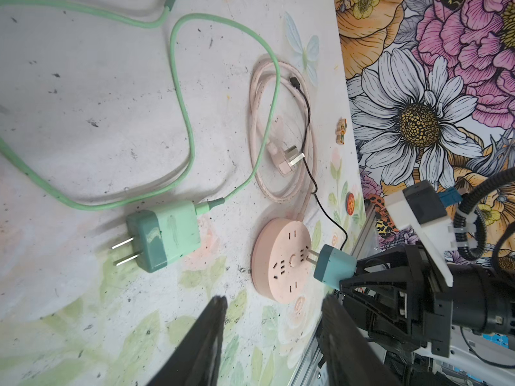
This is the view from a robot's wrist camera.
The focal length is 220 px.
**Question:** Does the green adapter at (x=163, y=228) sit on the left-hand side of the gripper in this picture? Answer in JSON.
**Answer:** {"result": true}

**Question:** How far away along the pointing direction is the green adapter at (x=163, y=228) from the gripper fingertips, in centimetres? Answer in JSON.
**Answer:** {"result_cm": 7}

